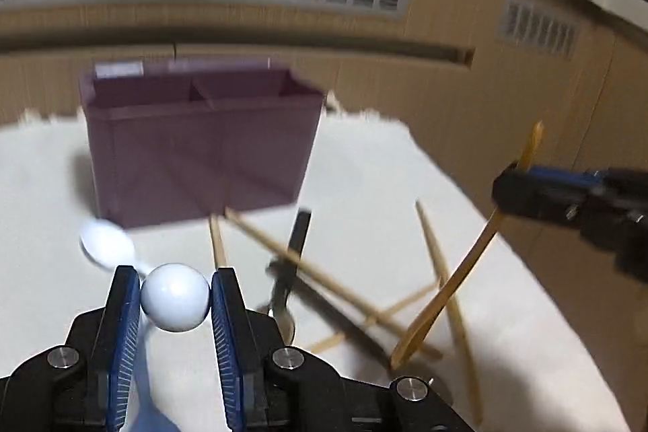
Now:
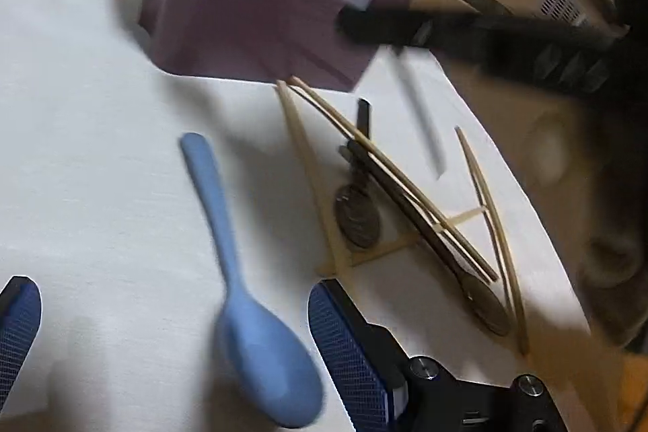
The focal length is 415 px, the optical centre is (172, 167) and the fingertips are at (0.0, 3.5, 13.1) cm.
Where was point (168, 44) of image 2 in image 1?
[109, 206]
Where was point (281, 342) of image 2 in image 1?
out of view
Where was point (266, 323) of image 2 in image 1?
[163, 427]
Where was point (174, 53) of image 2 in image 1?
[116, 211]
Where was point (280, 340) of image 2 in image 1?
out of view
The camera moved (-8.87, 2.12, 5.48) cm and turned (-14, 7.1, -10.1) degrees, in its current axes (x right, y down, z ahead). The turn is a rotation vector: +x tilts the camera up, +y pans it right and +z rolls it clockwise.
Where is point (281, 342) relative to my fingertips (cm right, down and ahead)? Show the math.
Match in image 1: out of view, so can't triangulate
Estimated depth ≈ 14.7 cm
Right of the camera ≈ 4.2 cm
Down from the camera ≈ 6.8 cm
From the fingertips = (right, down, depth) − fingertips = (4.2, 6.8, 14.7) − (0.0, 3.5, 13.1) = (4.2, 3.3, 1.6) cm
Between the fingers? no
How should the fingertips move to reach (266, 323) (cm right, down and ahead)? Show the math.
Match in image 1: (163, 427)
Lens distortion: too large to triangulate
Estimated depth ≈ 15.5 cm
Right of the camera ≈ 3.7 cm
Down from the camera ≈ 6.2 cm
From the fingertips = (right, down, depth) − fingertips = (3.7, 6.2, 15.5) − (0.0, 3.5, 13.1) = (3.7, 2.7, 2.4) cm
Between the fingers? no
